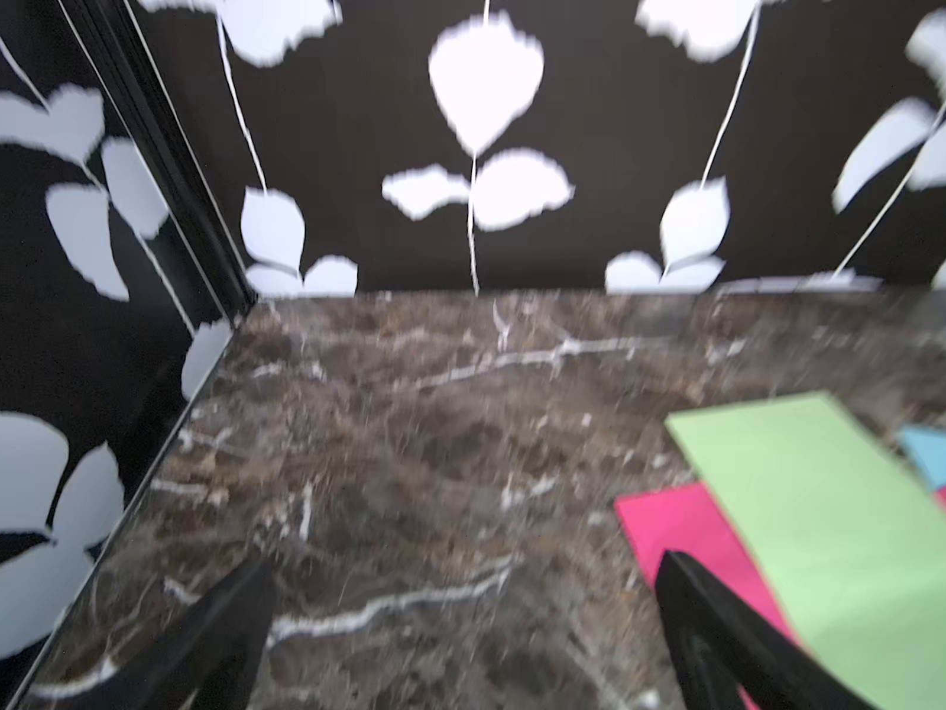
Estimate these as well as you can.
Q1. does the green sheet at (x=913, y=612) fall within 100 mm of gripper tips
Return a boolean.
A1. false

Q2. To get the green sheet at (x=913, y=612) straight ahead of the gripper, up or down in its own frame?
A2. down

